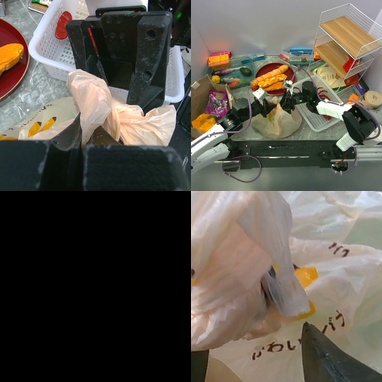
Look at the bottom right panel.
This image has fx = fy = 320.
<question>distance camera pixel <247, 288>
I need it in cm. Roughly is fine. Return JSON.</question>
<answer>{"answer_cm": 11}</answer>
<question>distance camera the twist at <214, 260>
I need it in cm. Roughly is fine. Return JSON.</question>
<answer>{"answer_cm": 10}</answer>
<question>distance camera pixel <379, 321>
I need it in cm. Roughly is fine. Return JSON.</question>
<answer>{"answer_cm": 18}</answer>
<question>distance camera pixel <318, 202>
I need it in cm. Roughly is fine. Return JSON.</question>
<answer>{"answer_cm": 20}</answer>
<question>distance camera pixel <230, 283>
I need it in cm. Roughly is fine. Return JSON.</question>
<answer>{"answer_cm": 10}</answer>
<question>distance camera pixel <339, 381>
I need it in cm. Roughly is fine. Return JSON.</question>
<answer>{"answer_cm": 8}</answer>
